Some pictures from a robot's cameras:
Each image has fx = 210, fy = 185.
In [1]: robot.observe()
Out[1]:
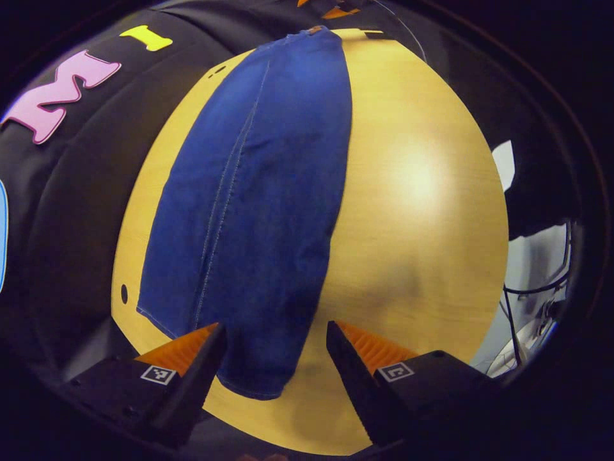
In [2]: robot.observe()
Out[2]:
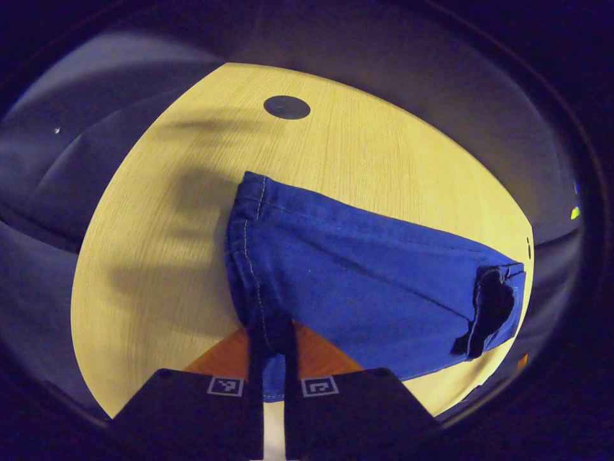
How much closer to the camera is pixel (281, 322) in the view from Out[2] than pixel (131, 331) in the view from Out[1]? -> 16.8cm
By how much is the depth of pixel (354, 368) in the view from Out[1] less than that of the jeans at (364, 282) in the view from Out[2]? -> 7.7cm
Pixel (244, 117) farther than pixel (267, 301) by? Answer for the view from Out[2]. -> 5.4cm
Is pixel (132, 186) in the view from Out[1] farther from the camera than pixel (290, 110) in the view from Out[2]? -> Yes
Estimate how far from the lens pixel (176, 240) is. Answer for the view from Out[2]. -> 14.2cm
